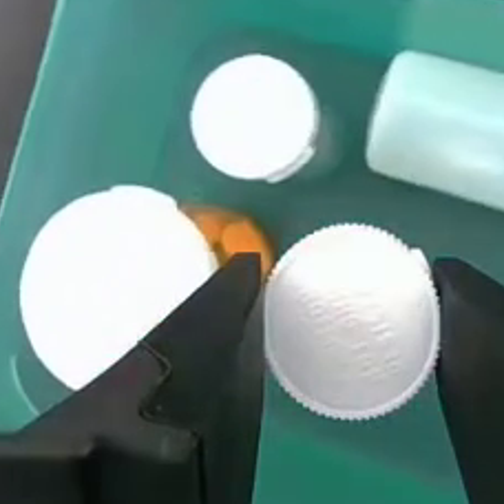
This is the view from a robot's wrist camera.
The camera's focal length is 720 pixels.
Prompt: With respect to the image's vertical axis, is the small white cap at (250, 118) displaced down or up from the larger white cap at (102, 277)?
Response: up

Prompt: Which direction must the white-capped bottle be moved, horizontally, to be centred in the photograph?
Response: left

Prompt: If the robot picked up the white-capped bottle, would it need to carry it left or right to reach the larger white cap at (102, 277)?
Response: left

Prompt: Imagine someone sliding the small white cap at (250, 118) over to the larger white cap at (102, 277). Right or left, in the image?
Response: left

Prompt: Moving the small white cap at (250, 118) so it sits at the white-capped bottle: farther from the camera, or closer to the camera?
Response: closer

Prompt: From this view, does the small white cap at (250, 118) appear narrower than 1.2 centimetres? Reply YES or NO.
Response: NO

